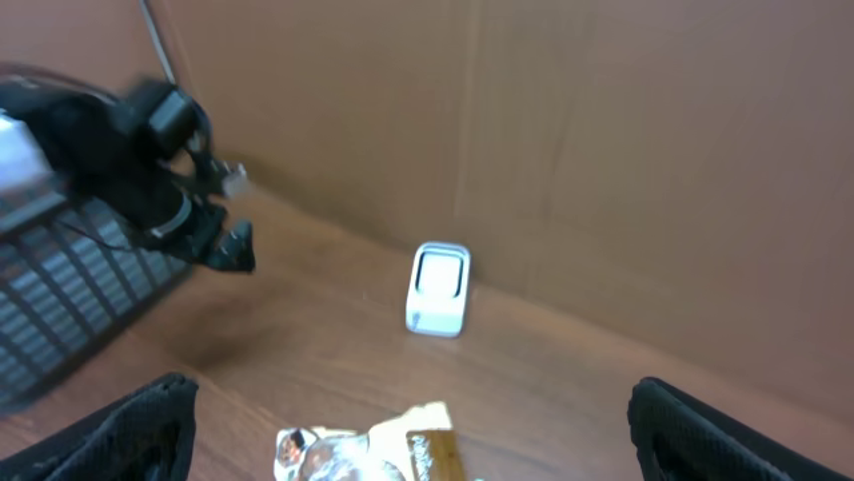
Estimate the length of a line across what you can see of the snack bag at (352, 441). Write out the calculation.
True size ≈ 23.7 cm
Endpoints: (276, 441), (455, 441)
Size in the image = 455 - 276 = 179 px
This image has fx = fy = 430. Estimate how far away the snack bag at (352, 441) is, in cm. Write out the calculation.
Depth = focal length × true size / size in the image = 430 × 23.7 / 179 = 56.9 cm
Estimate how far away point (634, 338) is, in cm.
69.7
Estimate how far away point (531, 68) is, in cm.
52.8
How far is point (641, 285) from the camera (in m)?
0.633
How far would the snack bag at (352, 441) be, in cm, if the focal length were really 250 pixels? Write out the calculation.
Depth = focal length × true size / size in the image = 250 × 23.7 / 179 = 33.1 cm
